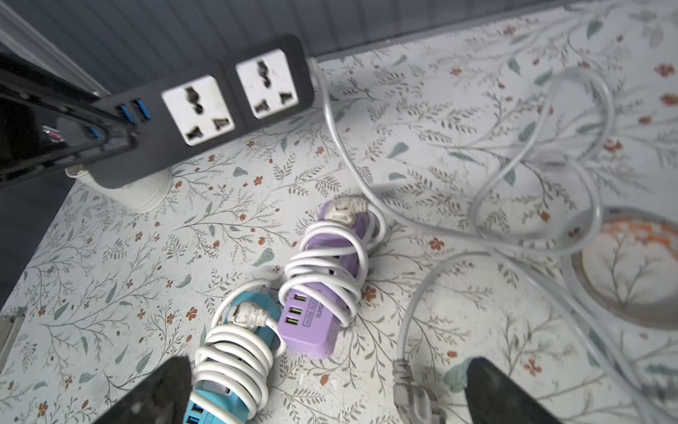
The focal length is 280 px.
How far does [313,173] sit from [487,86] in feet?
0.85

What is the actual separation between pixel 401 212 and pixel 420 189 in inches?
1.43

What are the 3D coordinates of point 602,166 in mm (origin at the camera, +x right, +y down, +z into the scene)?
(269, -43, 298)

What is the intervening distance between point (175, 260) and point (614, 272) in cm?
52.3

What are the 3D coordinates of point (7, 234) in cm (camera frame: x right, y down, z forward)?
(-68.3, 4.4, 56.1)

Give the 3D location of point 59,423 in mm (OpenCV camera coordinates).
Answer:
(-374, 265, 367)

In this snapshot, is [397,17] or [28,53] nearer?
[397,17]

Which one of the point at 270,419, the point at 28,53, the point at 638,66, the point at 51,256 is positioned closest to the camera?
the point at 270,419

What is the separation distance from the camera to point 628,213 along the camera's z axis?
255mm

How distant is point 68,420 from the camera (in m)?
0.36

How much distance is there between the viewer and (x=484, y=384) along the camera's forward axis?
0.300 ft

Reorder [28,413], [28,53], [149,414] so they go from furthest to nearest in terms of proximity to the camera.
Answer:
1. [28,53]
2. [28,413]
3. [149,414]

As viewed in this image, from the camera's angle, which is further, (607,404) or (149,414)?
(607,404)

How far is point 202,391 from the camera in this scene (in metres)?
0.26

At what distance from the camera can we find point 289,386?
300mm

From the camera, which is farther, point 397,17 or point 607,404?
point 397,17

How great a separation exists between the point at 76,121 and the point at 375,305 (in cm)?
28.0

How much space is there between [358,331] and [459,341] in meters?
0.10

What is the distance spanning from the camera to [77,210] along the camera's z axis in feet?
1.87

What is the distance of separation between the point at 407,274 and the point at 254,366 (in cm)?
17.8

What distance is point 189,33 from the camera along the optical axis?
0.56 m

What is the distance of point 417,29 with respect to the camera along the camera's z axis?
0.50 meters

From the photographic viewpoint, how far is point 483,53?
0.41m
